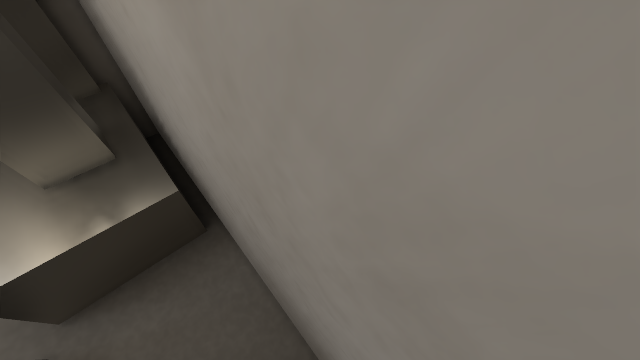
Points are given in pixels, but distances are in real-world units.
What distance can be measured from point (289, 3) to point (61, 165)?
1.52 m

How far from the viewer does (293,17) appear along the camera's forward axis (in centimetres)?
12.4

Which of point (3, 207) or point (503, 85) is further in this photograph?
point (3, 207)

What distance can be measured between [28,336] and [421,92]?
6.717ft

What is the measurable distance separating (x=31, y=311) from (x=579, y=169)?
179.6 cm

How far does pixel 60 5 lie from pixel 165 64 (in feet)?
4.67

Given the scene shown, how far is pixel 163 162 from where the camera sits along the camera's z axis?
1.90m

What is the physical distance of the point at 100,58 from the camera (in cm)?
148.2

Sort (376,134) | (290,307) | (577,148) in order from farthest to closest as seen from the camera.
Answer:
(290,307)
(376,134)
(577,148)

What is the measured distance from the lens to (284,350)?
1.35 m

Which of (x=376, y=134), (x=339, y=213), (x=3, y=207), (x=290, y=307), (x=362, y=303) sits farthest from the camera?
(x=3, y=207)

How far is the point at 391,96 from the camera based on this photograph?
0.10 m

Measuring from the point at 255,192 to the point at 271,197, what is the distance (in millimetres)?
71

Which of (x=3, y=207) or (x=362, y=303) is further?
(x=3, y=207)

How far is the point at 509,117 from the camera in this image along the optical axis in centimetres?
7.5

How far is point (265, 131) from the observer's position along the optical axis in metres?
0.23

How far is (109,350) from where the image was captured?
50.67 inches

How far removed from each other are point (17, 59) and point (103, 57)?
29.65 inches

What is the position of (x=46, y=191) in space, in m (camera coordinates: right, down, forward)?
(-1.217, 0.051, 1.174)

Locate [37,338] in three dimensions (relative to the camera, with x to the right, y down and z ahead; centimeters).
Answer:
(-137.9, 77.3, 128.7)

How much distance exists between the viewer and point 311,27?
0.12m

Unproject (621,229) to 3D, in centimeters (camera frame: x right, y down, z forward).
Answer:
(7.8, 1.3, 6.8)
